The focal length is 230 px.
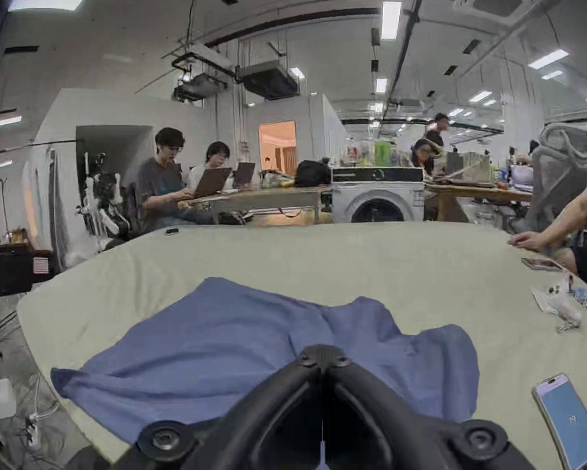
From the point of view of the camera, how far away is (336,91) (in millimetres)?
6026

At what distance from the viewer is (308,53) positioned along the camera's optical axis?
18.339ft

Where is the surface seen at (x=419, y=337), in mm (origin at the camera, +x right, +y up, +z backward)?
(182, -150, -273)

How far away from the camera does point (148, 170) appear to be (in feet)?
4.92

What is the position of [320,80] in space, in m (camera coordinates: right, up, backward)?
(0.712, 4.789, -5.974)

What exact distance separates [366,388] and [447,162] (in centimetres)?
188.1

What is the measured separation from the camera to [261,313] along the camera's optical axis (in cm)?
39.8

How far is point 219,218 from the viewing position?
176.7cm

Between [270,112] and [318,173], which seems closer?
[318,173]

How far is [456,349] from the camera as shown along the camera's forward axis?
0.760 ft

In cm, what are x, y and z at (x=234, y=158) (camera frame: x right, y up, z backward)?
(-169.7, 218.5, -614.8)

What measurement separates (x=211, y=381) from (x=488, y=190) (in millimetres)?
1631

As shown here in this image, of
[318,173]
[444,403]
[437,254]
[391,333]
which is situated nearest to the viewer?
[444,403]

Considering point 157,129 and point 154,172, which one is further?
point 157,129

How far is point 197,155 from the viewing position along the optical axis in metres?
5.60

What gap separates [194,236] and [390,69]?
7.34m

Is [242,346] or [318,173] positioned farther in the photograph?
[318,173]

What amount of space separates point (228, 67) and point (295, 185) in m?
5.30

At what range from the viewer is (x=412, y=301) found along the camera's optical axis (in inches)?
15.46

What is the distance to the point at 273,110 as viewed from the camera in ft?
19.84

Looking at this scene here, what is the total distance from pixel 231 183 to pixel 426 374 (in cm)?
171.4

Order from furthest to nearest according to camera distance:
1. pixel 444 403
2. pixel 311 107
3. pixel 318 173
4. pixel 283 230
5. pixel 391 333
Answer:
pixel 311 107 > pixel 318 173 > pixel 283 230 > pixel 391 333 > pixel 444 403

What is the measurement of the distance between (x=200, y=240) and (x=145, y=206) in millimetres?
871
